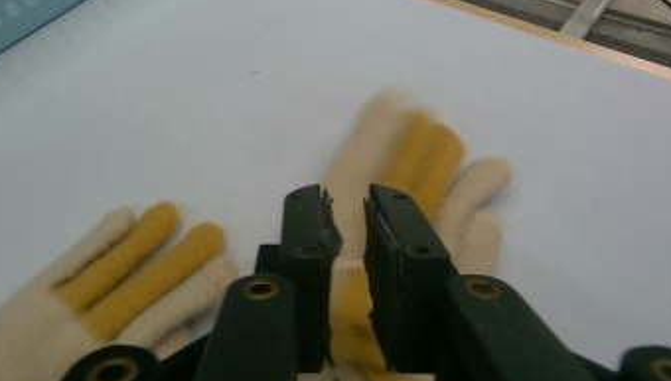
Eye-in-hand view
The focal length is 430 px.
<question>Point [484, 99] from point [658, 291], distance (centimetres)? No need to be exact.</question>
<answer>13 cm.</answer>
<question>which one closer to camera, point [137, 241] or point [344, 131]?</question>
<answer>Point [137, 241].</answer>
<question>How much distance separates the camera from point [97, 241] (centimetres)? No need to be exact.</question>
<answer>19 cm.</answer>
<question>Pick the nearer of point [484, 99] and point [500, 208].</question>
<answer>Point [500, 208].</answer>
